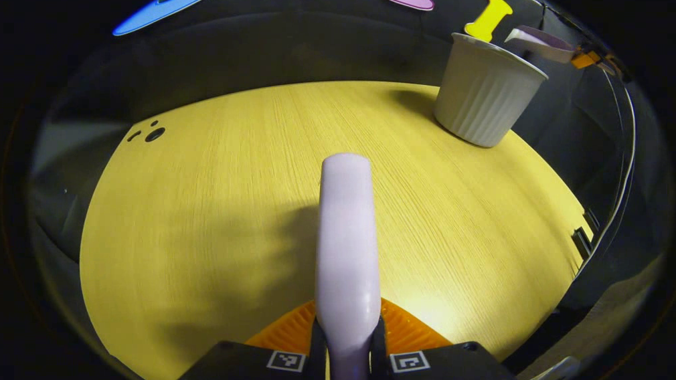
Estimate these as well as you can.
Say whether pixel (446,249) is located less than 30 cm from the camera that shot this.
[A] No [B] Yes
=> [B] Yes
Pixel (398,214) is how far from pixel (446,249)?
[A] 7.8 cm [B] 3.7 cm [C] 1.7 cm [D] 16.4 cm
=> [A] 7.8 cm
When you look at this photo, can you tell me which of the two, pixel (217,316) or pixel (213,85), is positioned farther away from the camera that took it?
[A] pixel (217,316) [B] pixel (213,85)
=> [B] pixel (213,85)
